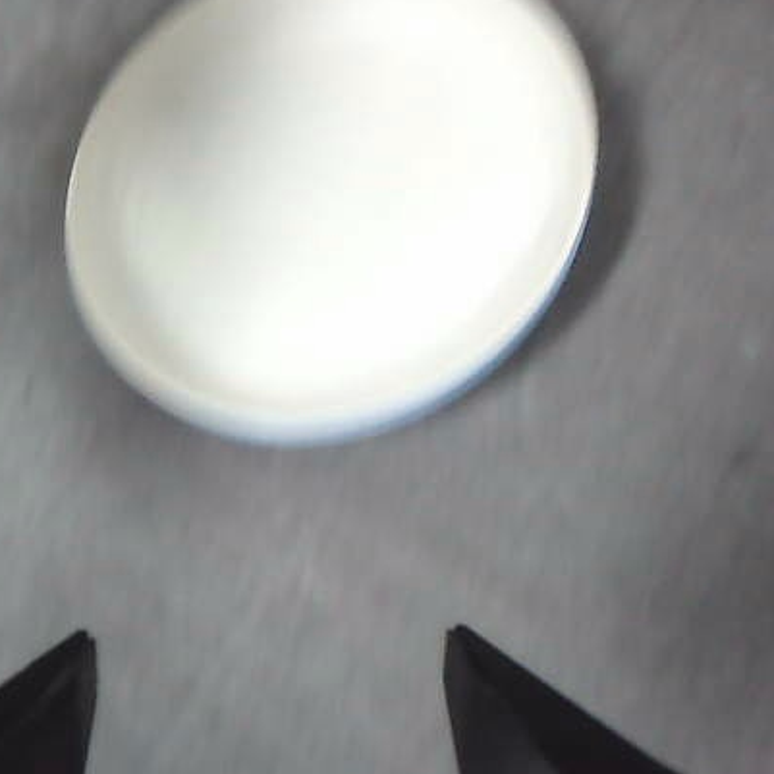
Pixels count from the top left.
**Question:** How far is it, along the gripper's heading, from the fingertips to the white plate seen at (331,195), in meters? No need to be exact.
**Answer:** 0.26

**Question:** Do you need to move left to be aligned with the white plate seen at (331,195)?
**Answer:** nope

